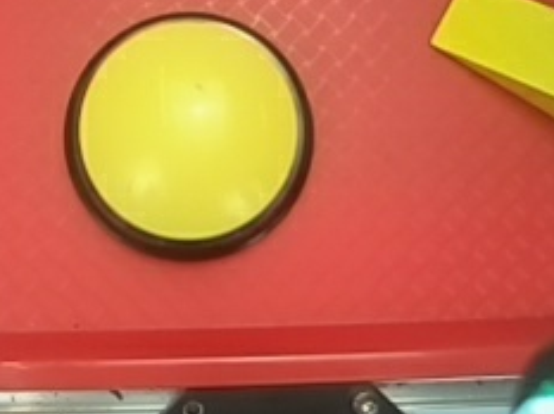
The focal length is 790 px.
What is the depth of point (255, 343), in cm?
28.0
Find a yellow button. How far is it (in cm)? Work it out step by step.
Location: (189, 139)
Edge pixels: (105, 220), (275, 50)
Size in the image = √((275 − 105)² + (220 − 50)²) = 240 px
True size ≈ 8.0 cm
Depth = focal length × true size ÷ size in the image = 790 × 8.0 ÷ 240 = 26.3 cm
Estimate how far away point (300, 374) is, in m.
0.275
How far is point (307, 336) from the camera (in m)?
0.283
